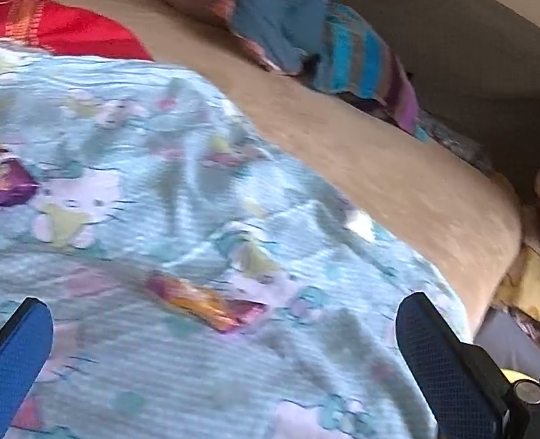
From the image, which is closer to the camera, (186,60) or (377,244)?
(377,244)

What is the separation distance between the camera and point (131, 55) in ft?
2.08

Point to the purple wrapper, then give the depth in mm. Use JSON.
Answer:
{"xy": [3, 171], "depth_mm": 258}

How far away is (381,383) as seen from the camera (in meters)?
0.31

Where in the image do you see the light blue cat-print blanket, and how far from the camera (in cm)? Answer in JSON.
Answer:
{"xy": [151, 411], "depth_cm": 21.3}

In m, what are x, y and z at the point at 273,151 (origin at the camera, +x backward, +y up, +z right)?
(-0.565, 0.092, 0.006)

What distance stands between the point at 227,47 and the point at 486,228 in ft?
2.74

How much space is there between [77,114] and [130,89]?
119 mm

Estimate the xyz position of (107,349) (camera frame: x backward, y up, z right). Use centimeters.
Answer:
(-23.1, -7.9, -9.5)

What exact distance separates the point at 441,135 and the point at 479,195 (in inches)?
16.39

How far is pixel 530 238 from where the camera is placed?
1051mm

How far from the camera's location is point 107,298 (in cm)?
26.6

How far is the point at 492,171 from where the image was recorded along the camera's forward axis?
4.469 feet

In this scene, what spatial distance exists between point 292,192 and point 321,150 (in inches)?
11.32

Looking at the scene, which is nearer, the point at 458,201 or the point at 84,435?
the point at 84,435

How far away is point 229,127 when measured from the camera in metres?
0.57

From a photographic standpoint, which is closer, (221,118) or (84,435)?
(84,435)

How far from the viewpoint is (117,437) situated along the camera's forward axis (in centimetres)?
18.9

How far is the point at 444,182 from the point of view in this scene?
96.3 centimetres

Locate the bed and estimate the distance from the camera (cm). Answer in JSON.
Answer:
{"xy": [390, 164], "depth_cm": 86.9}
